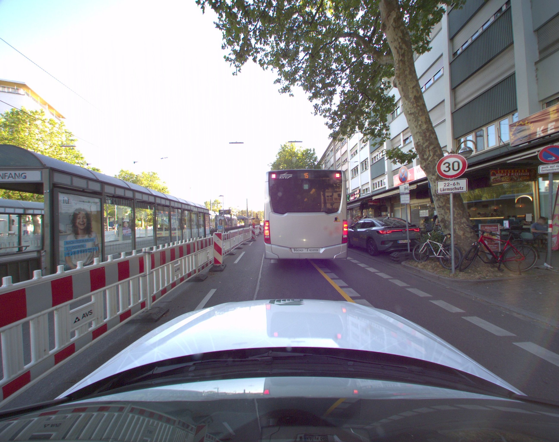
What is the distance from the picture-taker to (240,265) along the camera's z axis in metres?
7.23

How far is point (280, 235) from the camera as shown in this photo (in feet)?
20.3

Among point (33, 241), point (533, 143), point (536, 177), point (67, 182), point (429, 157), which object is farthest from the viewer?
point (33, 241)

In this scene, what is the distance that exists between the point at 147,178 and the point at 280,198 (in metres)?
65.4

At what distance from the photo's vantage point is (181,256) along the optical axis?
4697mm

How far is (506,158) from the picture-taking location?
7.34 m

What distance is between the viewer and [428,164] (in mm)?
5619

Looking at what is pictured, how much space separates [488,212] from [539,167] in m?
7.33

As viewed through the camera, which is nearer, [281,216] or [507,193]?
[281,216]

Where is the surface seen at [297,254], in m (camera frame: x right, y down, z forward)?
(0.41, 1.02, 6.18)

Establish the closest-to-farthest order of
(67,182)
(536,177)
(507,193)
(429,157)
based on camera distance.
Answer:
(67,182), (429,157), (536,177), (507,193)

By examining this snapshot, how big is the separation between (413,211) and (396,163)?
37.1ft

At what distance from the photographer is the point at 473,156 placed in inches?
419

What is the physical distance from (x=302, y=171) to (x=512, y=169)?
987 centimetres

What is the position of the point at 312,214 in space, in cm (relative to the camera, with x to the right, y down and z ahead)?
(86, -15, 614)

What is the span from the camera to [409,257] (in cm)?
724

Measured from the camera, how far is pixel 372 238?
8727mm

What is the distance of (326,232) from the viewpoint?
6.19 meters

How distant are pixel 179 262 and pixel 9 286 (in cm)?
265

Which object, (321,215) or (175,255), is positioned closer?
(175,255)

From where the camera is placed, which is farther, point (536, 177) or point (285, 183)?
point (536, 177)

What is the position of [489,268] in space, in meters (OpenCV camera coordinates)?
(5.25, 1.22, 5.34)

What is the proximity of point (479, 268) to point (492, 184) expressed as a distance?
24.5 feet
